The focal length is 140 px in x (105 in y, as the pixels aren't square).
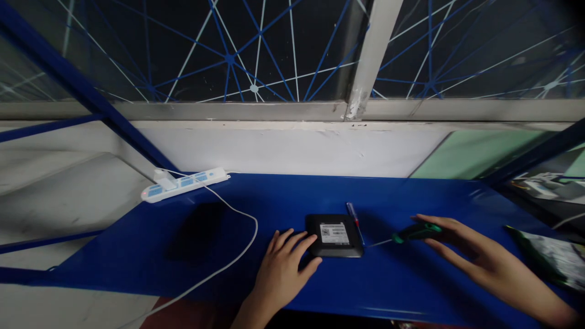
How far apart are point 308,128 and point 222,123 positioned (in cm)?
27.4

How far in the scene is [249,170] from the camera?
0.533 metres

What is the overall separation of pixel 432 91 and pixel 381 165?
31.2 centimetres

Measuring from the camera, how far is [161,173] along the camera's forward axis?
1.417 feet

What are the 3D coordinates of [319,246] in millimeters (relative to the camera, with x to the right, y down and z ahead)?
(44, 236, 303)

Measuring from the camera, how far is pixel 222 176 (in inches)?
20.18

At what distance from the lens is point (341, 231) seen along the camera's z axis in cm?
32.9

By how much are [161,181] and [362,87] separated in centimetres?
66.4

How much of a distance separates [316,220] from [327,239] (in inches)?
2.20

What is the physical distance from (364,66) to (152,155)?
73.6 centimetres

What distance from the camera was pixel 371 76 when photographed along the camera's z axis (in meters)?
0.346

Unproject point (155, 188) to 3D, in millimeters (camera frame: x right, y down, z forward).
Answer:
(-465, 111, 464)

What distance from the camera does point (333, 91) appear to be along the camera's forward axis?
40.4 centimetres

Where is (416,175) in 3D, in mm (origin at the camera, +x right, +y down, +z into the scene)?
(436, 61, 529)

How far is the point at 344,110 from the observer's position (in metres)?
0.418

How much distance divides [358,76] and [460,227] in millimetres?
433

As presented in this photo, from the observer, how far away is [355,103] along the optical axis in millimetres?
401

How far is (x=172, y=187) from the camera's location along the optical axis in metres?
0.450
